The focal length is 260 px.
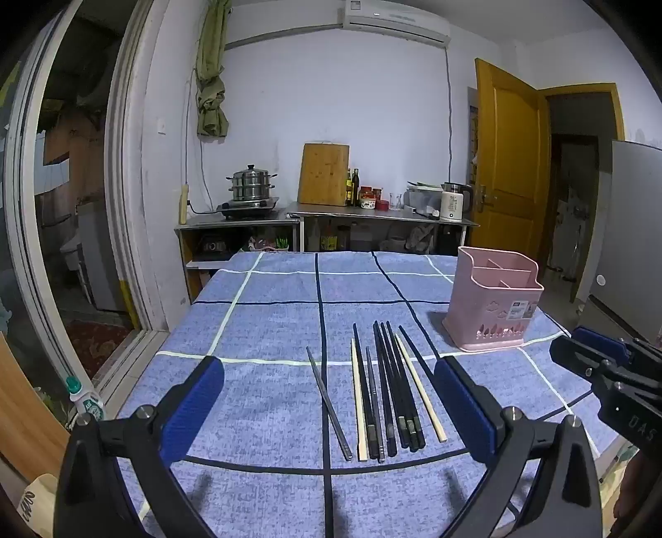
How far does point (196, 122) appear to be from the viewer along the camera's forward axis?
127.8 cm

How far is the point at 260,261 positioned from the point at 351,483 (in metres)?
0.579

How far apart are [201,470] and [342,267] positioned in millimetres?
541

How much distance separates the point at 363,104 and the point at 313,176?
665mm

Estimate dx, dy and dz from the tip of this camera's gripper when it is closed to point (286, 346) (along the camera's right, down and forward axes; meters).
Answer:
(-0.057, 0.054, 0.225)

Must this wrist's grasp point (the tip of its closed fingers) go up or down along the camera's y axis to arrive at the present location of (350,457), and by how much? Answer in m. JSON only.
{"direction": "down", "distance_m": 0.127}

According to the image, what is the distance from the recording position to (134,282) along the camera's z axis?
1050 mm

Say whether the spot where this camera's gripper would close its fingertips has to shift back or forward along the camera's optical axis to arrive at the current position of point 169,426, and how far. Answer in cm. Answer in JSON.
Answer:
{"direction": "back", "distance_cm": 7.2}

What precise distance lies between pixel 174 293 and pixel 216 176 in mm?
889

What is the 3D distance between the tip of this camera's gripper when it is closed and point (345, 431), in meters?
0.152

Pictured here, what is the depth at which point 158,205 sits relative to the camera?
1.058 metres

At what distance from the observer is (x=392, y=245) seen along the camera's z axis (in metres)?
1.734

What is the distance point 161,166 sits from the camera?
102.1 cm

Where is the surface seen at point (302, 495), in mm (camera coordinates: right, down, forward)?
(-21, 180, 161)

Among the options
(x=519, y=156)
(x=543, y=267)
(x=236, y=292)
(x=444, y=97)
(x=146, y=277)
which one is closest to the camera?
(x=236, y=292)

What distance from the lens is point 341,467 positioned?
190mm

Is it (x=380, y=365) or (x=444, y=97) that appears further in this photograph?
(x=444, y=97)

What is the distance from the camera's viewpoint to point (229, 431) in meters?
0.215

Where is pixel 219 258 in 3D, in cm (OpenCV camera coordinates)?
(-64.5, -15.7, 142.7)

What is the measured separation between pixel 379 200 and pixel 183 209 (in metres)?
1.257

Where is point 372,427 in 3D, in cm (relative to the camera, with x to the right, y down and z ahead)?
(4.7, 14.8, 23.1)

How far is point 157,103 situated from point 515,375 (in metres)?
1.639

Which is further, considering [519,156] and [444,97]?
[444,97]

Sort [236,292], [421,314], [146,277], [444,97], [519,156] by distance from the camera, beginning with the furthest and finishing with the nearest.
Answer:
[444,97], [519,156], [146,277], [236,292], [421,314]

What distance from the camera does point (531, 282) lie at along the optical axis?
332 mm

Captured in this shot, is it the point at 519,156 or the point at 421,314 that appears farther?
the point at 519,156

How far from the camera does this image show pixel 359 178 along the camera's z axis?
5.501 ft
